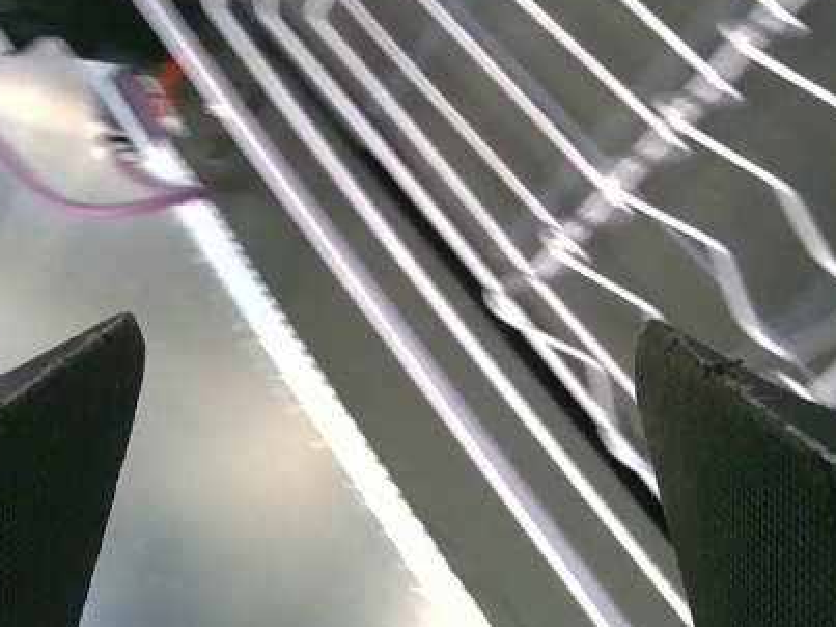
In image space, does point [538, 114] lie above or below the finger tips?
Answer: Above
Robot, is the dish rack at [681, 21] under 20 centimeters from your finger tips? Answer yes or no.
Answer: No
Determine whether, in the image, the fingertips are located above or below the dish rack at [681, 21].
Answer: Below
